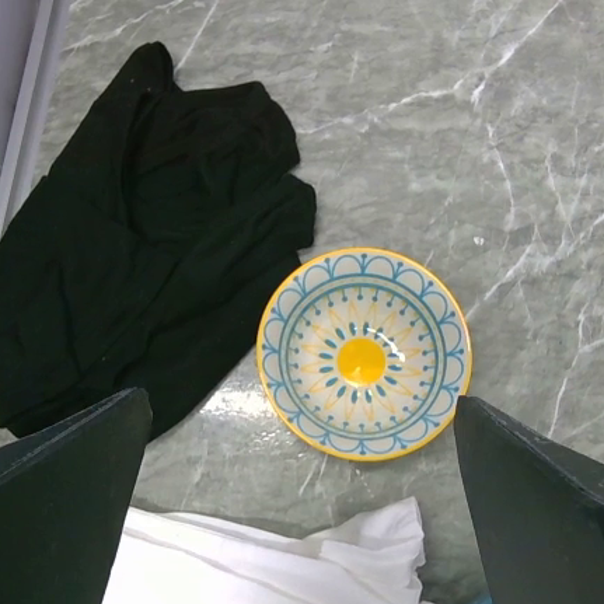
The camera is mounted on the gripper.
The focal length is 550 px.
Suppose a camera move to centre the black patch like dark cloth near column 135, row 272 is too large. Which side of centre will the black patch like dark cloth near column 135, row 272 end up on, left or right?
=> right
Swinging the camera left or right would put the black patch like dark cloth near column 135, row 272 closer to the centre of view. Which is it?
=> left
